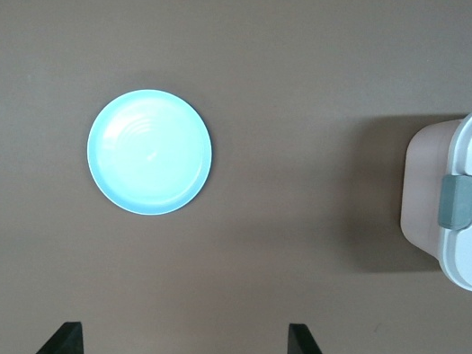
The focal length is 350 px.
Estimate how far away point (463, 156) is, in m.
0.400
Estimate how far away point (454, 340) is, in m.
0.618
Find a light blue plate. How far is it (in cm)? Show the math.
Location: (148, 139)
Endpoints: (149, 90), (149, 214)
Size in the image = 214 − 90 = 124 px
Real size ≈ 18.5 cm
Distance = focal length × real size ÷ size in the image = 350 × 18.5 ÷ 124 = 52.2 cm
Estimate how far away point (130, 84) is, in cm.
51.7
